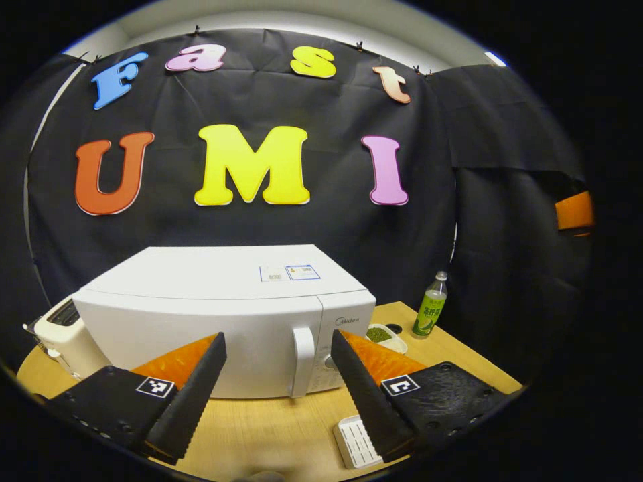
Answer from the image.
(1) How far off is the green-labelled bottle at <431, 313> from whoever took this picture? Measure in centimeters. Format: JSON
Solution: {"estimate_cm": 43.5}
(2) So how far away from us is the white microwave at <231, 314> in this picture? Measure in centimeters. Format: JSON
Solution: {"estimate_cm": 19.1}
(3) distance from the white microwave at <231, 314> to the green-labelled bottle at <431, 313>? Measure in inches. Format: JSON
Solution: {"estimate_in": 17.5}
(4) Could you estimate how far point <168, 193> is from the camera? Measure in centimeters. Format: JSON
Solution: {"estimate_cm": 46.4}
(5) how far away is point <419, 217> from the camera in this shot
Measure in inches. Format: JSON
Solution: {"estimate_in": 31.2}
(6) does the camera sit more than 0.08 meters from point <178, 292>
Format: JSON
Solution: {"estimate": true}
